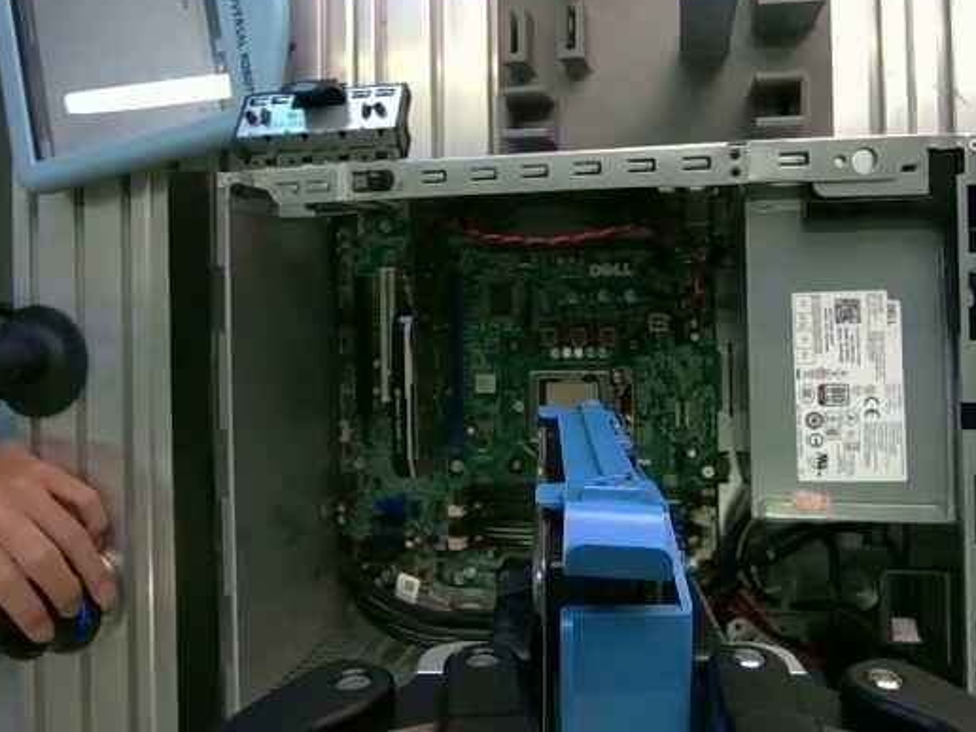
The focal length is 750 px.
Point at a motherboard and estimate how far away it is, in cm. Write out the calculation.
Location: (485, 314)
Opposite edges: (339, 405), (718, 399)
Size in pixels = sqrt((718 - 339)**2 + (405 - 399)**2) = 379 px
Real size ~ 24.2 cm
Depth = focal length * real size / size in pixels = 750 * 24.2 / 379 = 47.9 cm
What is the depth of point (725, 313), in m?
0.448
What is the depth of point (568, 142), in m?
0.474
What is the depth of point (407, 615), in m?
0.406
